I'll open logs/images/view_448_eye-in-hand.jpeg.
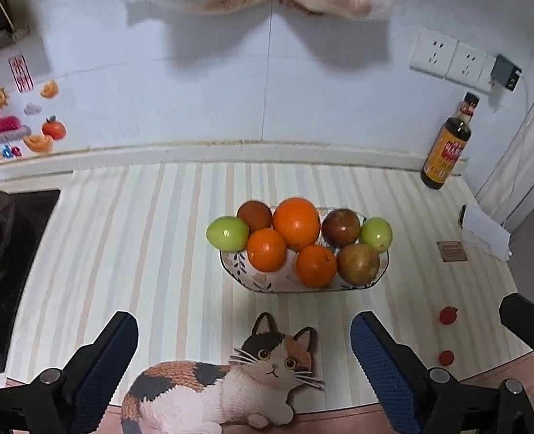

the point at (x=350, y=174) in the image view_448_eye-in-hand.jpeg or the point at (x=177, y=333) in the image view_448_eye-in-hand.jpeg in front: The point at (x=177, y=333) in the image view_448_eye-in-hand.jpeg.
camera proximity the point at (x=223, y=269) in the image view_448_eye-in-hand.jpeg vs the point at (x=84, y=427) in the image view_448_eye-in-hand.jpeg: The point at (x=84, y=427) in the image view_448_eye-in-hand.jpeg.
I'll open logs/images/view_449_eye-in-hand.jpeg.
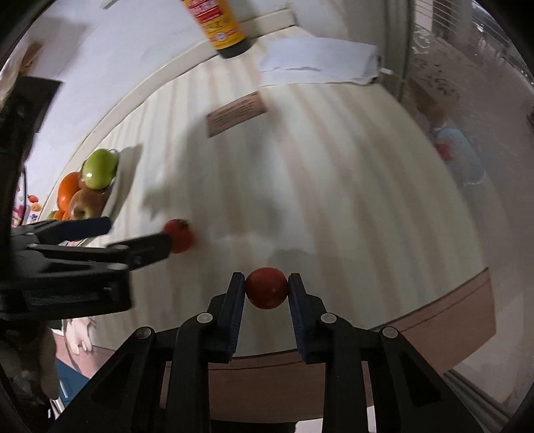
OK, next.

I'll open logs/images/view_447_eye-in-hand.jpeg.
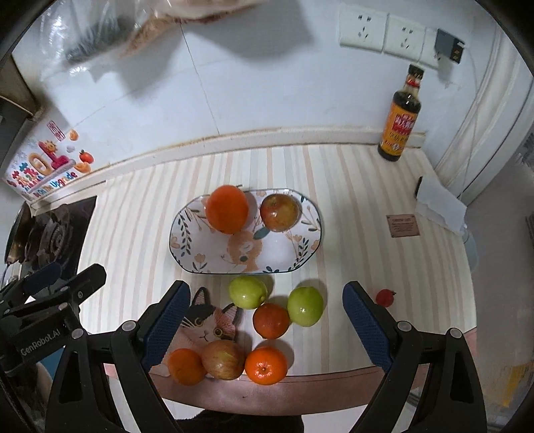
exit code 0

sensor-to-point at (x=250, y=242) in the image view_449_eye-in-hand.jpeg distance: 17.4cm.
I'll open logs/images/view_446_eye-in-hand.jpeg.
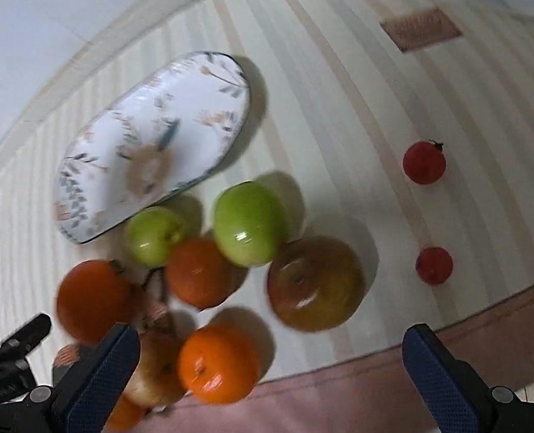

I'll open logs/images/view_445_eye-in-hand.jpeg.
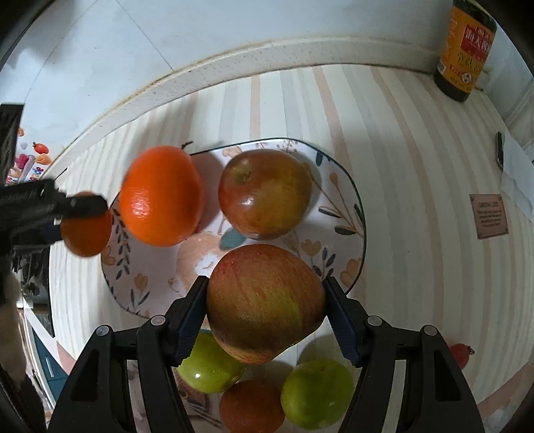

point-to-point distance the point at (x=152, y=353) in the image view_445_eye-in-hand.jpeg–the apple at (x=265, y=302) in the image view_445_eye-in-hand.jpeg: 5.3cm.
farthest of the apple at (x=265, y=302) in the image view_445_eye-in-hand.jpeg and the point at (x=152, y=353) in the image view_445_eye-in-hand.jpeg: The apple at (x=265, y=302) in the image view_445_eye-in-hand.jpeg.
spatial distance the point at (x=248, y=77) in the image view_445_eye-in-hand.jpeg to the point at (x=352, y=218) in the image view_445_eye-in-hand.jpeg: 24.3cm.
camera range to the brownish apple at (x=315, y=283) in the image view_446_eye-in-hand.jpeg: 18.5cm.
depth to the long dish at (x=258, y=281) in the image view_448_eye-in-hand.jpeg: 44.2cm.
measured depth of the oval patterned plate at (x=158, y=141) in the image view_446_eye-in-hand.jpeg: 31.8cm.
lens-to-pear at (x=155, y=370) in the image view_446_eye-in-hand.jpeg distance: 21.3cm.
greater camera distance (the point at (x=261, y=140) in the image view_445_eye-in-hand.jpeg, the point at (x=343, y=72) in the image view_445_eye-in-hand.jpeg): The point at (x=343, y=72) in the image view_445_eye-in-hand.jpeg.
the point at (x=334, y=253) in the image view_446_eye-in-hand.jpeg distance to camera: 19.2cm.
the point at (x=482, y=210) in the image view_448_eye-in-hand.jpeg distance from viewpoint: 64.3cm.
